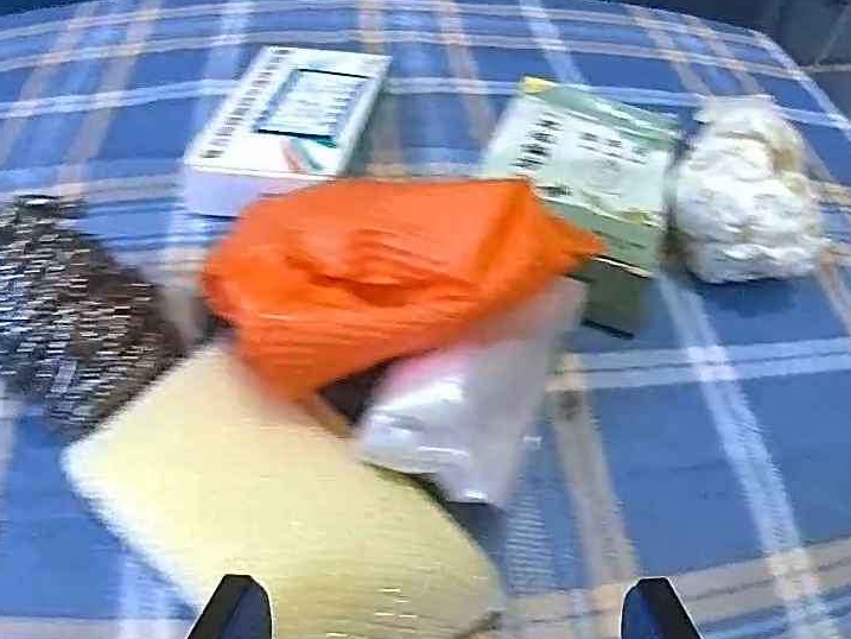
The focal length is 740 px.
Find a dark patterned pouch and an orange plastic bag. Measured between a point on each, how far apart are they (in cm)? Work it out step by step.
Dark patterned pouch: pixel (61, 308), depth ≈ 15.2 cm
Orange plastic bag: pixel (387, 272), depth ≈ 14.0 cm
Difference across the image ≈ 7.8 cm
Depth difference = 15.2 - 14.0 = 1.2 cm
Straight-line distance = √(difference across the image² + depth difference²) = √(7.8² + 1.2²) = 7.9 cm
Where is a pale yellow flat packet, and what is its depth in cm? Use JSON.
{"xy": [280, 516], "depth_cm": 13.8}
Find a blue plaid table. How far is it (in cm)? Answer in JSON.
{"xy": [707, 444], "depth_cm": 18.5}
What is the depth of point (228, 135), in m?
0.211
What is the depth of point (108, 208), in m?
0.215
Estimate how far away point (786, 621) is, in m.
0.155
